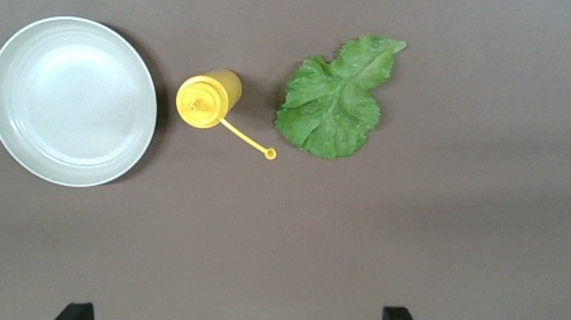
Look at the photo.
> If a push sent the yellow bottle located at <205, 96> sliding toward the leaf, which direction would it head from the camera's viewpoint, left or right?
Right.
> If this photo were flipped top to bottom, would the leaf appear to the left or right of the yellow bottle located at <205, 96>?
Right.
